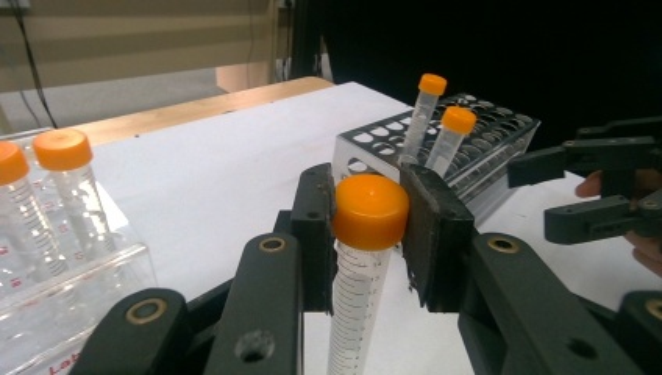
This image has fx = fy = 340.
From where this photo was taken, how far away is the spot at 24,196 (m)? 0.150
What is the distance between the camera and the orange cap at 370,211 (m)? 0.092
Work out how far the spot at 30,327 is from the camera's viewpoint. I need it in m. 0.151
